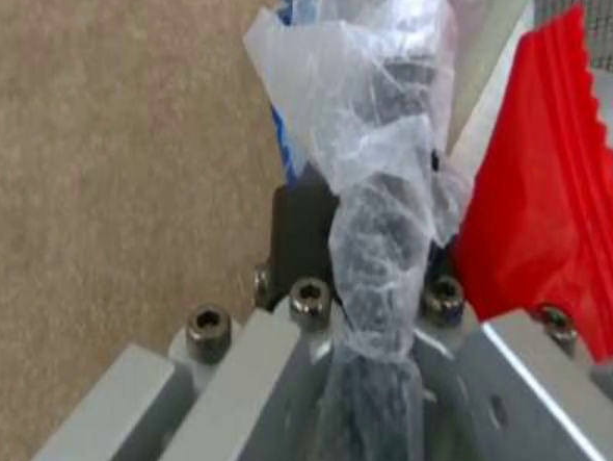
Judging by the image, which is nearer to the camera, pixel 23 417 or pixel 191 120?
pixel 23 417

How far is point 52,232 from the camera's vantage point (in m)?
0.42

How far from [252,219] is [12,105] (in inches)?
8.94

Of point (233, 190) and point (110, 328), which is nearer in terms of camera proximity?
point (110, 328)

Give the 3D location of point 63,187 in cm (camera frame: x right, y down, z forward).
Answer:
(-20.8, -2.8, 42.9)

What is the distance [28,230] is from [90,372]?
0.10 m

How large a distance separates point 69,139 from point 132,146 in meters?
0.06

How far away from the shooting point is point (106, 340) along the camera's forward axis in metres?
0.41

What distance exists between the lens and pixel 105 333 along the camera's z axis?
16.02 inches

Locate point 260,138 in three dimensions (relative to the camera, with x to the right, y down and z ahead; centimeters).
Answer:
(-4.3, -6.5, 47.5)

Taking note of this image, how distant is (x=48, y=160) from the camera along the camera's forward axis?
17.05 inches

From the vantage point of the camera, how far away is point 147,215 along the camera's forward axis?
17.23 inches

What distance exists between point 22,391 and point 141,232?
126 millimetres

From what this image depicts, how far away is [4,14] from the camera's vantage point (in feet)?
1.51

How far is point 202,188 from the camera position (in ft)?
1.49

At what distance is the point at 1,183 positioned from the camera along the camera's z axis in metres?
0.42

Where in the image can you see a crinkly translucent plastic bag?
[392, 112]

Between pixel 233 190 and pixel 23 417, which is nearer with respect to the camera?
pixel 23 417
